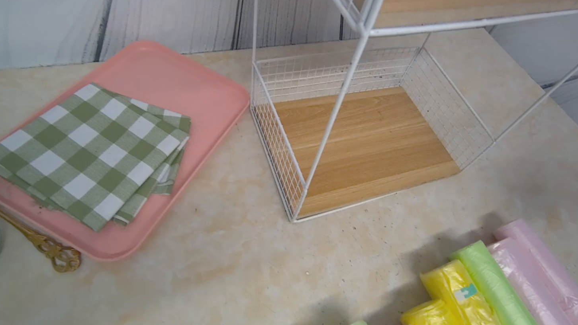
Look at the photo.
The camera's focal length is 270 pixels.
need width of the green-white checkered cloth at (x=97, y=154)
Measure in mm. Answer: 189 millimeters.
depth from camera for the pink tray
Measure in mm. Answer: 418 millimeters.
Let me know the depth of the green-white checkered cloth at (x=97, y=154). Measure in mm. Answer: 328 millimeters.
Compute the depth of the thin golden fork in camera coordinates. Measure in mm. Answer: 284 millimeters.
